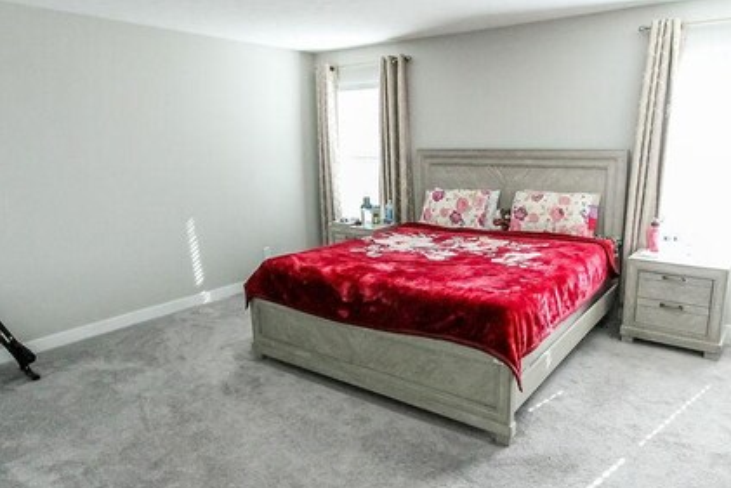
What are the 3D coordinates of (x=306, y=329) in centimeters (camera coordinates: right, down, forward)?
(-36, 54, 322)

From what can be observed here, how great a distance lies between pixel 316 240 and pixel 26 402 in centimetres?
332

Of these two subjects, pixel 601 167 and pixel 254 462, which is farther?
pixel 601 167

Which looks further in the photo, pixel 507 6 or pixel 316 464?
pixel 507 6

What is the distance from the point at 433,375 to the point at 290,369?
3.75 feet

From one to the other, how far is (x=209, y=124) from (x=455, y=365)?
3.40m

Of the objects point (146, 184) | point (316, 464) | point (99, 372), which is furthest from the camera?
point (146, 184)

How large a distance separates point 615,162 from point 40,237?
4283 mm

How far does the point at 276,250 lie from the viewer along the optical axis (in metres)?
5.61

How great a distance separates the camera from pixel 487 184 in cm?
448

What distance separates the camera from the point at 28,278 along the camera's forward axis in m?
3.84

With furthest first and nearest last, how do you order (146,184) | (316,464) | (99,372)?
1. (146,184)
2. (99,372)
3. (316,464)

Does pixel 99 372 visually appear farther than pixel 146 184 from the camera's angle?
No

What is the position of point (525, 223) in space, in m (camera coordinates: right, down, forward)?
(1.33, -0.17, 4.09)

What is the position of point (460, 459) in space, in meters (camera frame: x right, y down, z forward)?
(0.46, 1.02, 2.34)

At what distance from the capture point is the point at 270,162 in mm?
5389

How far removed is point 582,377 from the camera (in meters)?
3.04

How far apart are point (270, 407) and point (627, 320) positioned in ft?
8.32

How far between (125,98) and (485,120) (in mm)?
2959

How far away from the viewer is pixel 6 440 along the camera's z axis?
9.10 feet

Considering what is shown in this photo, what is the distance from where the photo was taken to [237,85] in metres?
4.99

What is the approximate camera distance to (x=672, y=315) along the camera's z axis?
10.8 feet

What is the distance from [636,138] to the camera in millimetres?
3622
